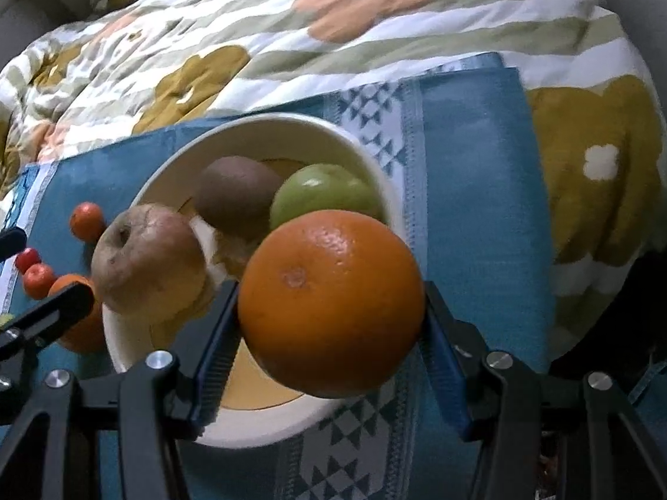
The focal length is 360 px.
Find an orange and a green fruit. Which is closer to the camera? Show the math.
Orange: pixel (332, 285), depth ≈ 8.9 cm
Green fruit: pixel (316, 187), depth ≈ 16.8 cm
Depths: 8.9 < 16.8
Answer: orange
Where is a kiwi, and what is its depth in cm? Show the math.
Pixel: (235, 192)
Opposite edges: (225, 233), (246, 158)
Span in the image = √((246 − 225)² + (233 − 158)²) = 78 px
Actual span ≈ 4.7 cm
Depth = focal length × actual span / span in the image = 360 × 4.7 / 78 = 21.7 cm
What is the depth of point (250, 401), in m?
0.172
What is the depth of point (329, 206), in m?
0.165
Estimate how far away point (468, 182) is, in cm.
19.4
